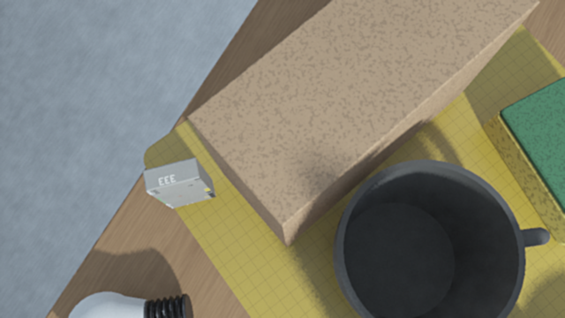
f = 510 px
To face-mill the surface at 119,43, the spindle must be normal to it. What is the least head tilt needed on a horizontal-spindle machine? 90 deg.
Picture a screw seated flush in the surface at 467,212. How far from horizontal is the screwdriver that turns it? 4 deg.
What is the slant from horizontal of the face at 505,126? 89 deg.
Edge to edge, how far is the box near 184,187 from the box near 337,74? 0.9 cm.
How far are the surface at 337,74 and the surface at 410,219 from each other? 14.7 cm.
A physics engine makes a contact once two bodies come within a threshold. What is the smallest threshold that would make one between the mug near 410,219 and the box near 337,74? 0.7 cm.
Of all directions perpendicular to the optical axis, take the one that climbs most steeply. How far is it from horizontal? 14 deg.
